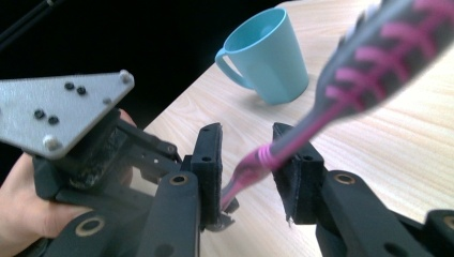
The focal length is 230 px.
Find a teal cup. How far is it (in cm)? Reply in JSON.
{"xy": [260, 48], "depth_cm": 25.9}
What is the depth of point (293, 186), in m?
0.078
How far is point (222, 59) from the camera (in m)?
0.331
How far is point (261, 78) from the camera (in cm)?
29.3
